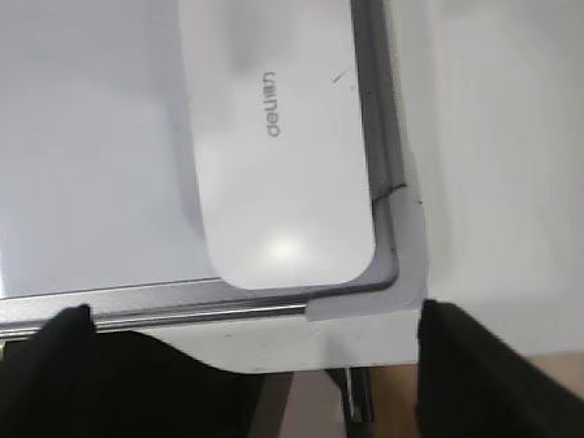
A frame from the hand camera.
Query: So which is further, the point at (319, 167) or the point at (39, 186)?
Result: point at (39, 186)
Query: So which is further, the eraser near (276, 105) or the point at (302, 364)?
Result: point at (302, 364)
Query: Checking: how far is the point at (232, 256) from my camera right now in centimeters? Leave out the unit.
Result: 23.5
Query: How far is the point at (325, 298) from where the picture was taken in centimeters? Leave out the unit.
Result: 25.5
